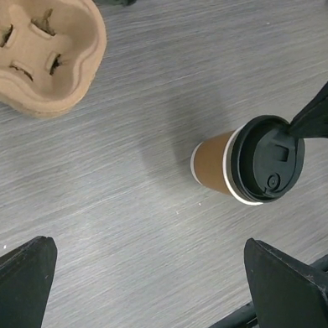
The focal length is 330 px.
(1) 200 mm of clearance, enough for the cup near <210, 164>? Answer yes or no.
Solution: Yes
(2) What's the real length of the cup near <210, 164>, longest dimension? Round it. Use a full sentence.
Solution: The real-world length of the cup near <210, 164> comes to approximately 0.11 m.
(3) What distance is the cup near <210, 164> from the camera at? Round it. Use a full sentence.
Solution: The camera sees the cup near <210, 164> at a depth of 0.36 m.
